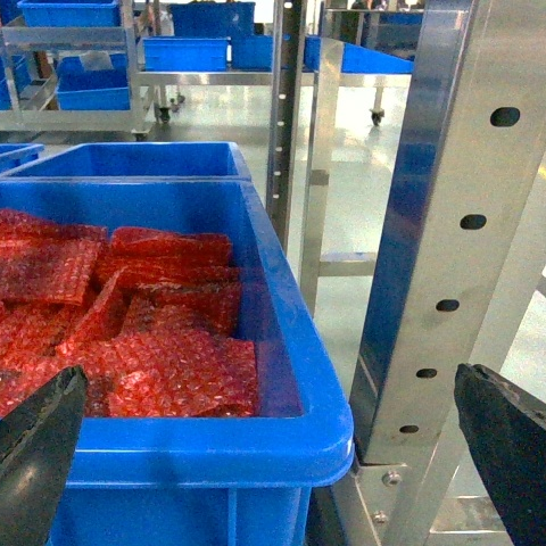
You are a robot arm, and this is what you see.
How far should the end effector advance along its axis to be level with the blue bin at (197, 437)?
2.7 centimetres.
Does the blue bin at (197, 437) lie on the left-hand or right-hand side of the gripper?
Left.
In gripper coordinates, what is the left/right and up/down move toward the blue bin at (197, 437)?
Left: 1.9 centimetres and down: 4.8 centimetres.
